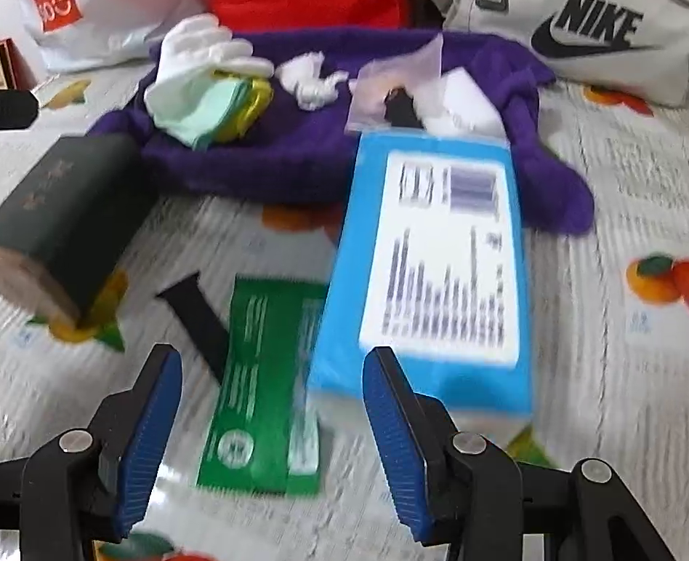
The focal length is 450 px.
<question>What depth does the camera see the green packet at (271, 388) at?</question>
<answer>~21.5 cm</answer>
<question>Say the depth of pixel (466, 504).</question>
<answer>~6.9 cm</answer>
<question>quick q: pixel (461, 388) under 40 cm from the cam? (yes/no)</question>
<answer>Yes</answer>
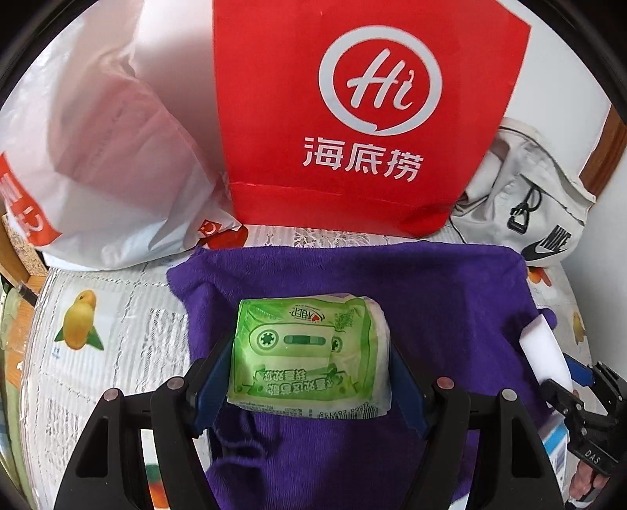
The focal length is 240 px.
<question>What depth does the camera see the purple towel at (431, 298) at?</question>
<answer>~20.9 cm</answer>
<question>Say the depth of the green tissue pack at (309, 353).</question>
<answer>~9.3 cm</answer>
<question>quick q: the red paper bag at (353, 118) under 11 cm from the cam? (yes/no)</question>
<answer>No</answer>
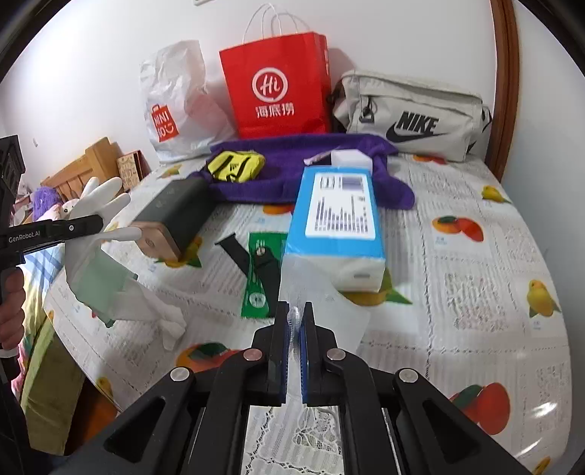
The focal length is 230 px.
<question>What depth does the camera see pixel (139, 191) at?</question>
<answer>~50.2 cm</answer>
<question>Say the depth of pixel (228, 55).</question>
<answer>~40.9 cm</answer>
<question>quick q: pixel (122, 105) under 49 cm from the cam? (yes/no)</question>
<answer>No</answer>
